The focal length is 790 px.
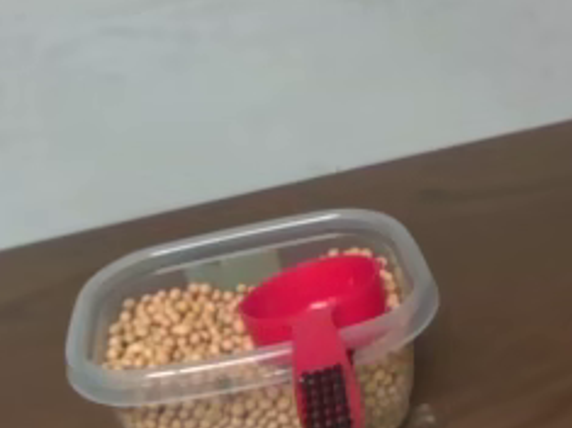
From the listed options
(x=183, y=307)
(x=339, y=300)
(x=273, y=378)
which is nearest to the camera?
(x=273, y=378)

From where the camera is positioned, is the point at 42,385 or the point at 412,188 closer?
the point at 42,385

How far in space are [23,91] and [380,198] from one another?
267 millimetres

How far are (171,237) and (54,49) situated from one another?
15.4 cm

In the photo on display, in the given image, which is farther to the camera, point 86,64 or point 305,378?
point 86,64

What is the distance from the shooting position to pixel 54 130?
1.926 ft

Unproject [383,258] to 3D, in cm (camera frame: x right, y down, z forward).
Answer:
(4.6, 2.2, 37.7)

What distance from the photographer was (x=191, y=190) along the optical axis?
2.047ft

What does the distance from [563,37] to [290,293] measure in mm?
381

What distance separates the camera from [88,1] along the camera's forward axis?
558 mm

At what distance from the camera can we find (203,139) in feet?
2.001

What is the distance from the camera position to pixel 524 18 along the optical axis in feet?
2.021

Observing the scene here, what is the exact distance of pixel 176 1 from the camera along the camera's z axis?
568mm

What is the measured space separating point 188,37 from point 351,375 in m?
0.372

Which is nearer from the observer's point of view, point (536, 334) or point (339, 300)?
point (339, 300)

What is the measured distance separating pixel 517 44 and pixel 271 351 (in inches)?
16.21

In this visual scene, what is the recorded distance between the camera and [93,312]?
0.363 meters

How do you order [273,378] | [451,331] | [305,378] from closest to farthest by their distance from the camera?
[305,378], [273,378], [451,331]

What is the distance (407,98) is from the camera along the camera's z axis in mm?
625

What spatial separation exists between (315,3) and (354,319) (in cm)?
32.0

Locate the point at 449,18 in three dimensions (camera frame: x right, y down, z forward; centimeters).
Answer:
(12.2, -14.5, 60.6)

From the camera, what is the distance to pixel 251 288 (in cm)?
39.2

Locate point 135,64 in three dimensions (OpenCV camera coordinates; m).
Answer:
(-0.108, -0.106, 0.580)
